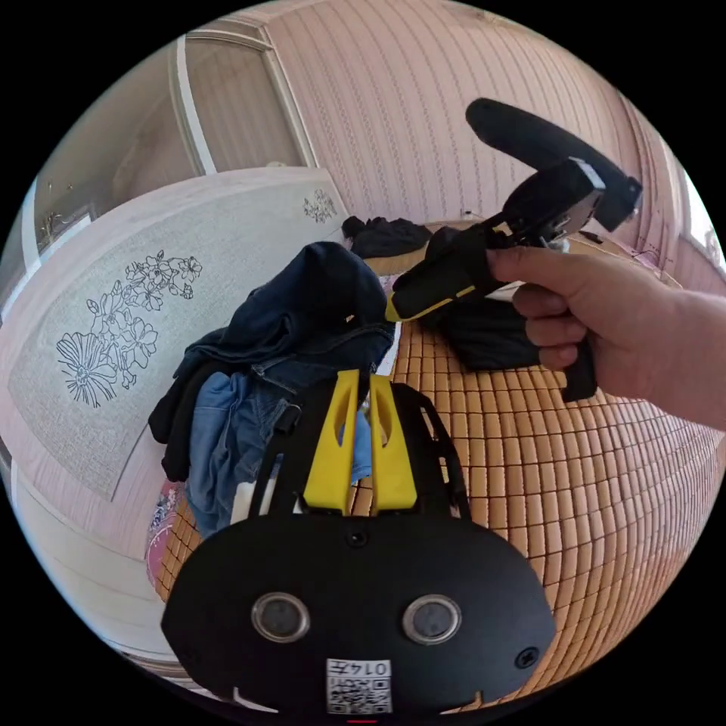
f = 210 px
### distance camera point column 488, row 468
Roughly 23.6 cm.

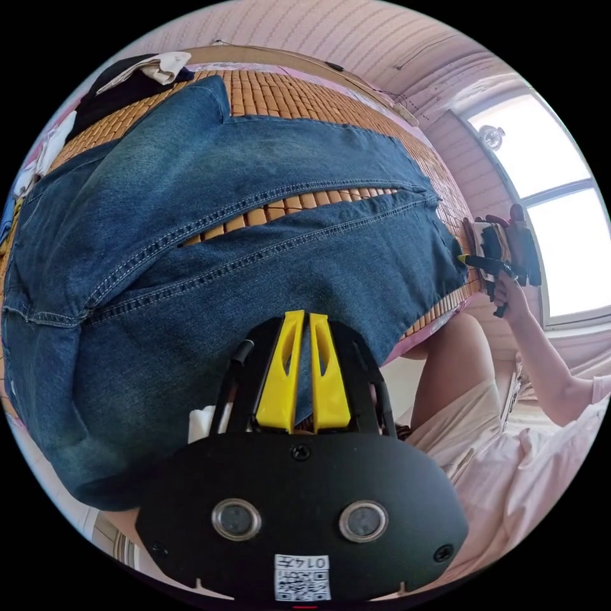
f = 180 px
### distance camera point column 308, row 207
Roughly 16.1 cm.

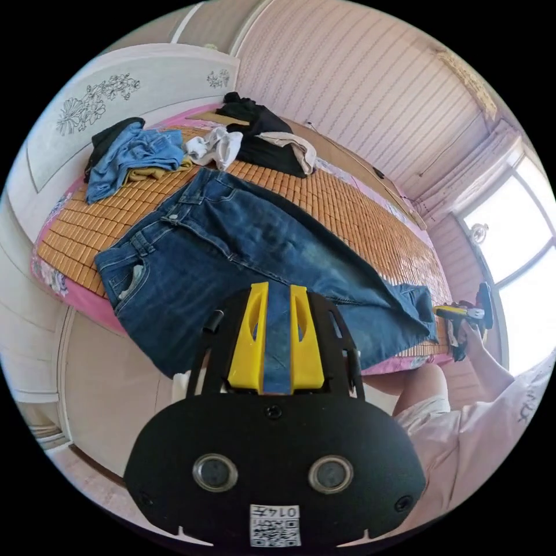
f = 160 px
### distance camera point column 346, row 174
Roughly 78.7 cm.

